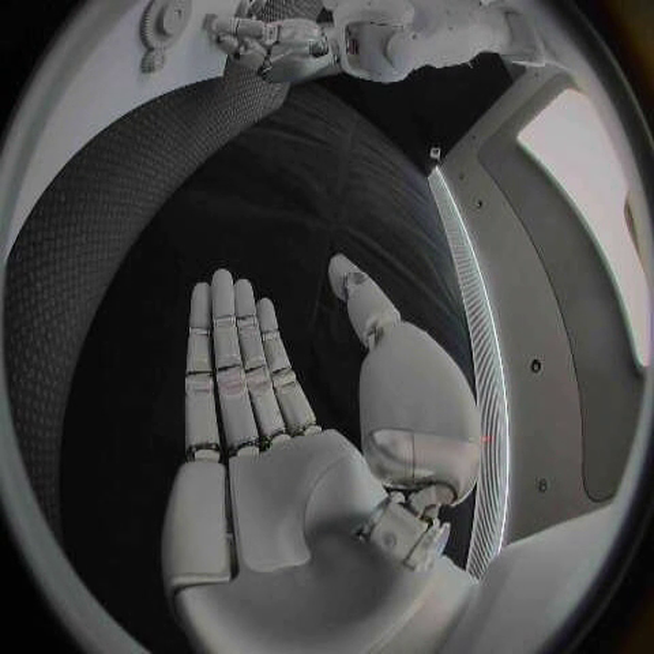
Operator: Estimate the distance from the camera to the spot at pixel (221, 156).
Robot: ~27.1 in
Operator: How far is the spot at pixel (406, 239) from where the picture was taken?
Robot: ~51.1 in
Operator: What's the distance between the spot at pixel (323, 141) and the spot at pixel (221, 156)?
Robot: ~33.3 in
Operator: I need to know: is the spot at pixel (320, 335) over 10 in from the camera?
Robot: yep
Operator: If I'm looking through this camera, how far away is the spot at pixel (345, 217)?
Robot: ~38.8 in
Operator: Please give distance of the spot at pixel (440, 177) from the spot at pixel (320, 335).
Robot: ~128.0 in
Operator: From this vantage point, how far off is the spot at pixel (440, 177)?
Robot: ~90.5 in
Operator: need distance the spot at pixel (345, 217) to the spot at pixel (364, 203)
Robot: ~10.9 in
